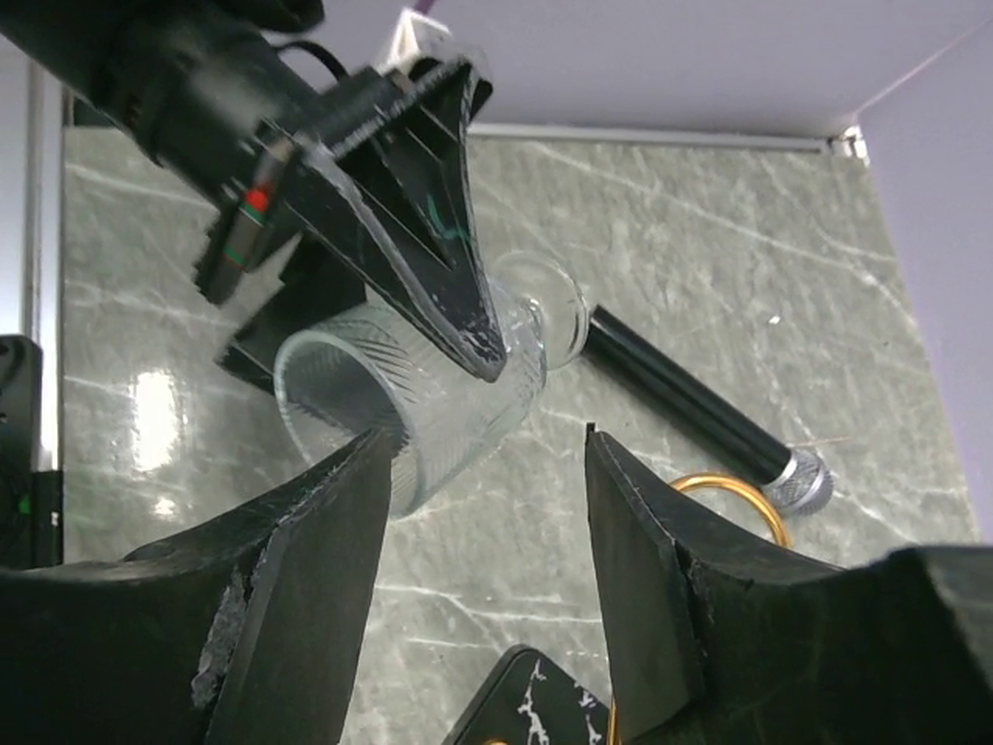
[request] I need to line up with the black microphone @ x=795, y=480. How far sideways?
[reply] Right by 0.216 m.
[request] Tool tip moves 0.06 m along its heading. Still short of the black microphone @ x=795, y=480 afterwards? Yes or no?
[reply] Yes.
